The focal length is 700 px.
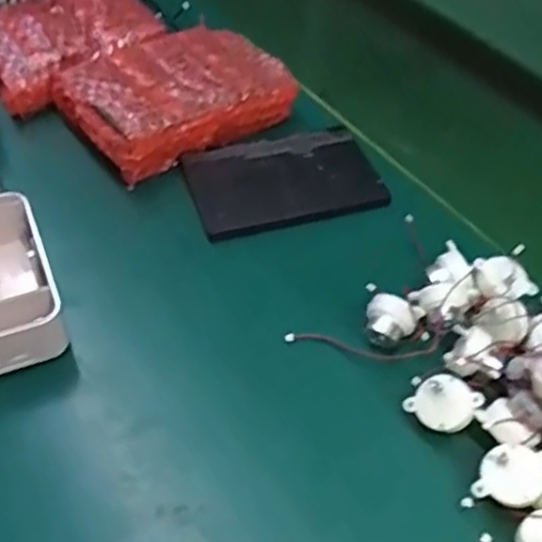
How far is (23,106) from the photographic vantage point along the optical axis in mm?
626

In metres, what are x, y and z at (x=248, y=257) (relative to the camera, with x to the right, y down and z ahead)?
(-0.017, -0.010, 0.517)

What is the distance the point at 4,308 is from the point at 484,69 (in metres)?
0.743

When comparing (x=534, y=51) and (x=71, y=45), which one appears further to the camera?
(x=534, y=51)

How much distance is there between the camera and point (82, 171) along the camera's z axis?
578 mm

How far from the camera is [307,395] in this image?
445 millimetres

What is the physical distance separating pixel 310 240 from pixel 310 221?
0.89 inches

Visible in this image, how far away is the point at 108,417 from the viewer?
438mm

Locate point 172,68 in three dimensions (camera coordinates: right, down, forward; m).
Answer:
(-0.086, -0.177, 0.614)

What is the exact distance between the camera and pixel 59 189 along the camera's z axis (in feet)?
1.870

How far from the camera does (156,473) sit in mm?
405

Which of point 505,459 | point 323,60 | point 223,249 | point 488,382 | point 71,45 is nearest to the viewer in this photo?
point 505,459

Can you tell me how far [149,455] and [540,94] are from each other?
0.753m

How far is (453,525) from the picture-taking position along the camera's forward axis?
38.7 cm

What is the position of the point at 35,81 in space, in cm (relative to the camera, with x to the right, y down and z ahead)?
(-20.8, -16.7, 61.2)

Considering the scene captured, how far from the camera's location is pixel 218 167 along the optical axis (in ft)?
1.857

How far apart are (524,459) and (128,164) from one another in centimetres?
35.5

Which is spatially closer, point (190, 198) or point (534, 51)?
point (190, 198)

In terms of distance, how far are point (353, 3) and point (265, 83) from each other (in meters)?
0.622

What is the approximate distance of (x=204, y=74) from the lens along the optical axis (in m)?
0.588

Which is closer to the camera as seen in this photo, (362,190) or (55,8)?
(362,190)

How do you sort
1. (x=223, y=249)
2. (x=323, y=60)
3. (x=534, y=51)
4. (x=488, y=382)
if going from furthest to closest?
(x=323, y=60)
(x=534, y=51)
(x=223, y=249)
(x=488, y=382)

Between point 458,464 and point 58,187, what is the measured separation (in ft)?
1.223
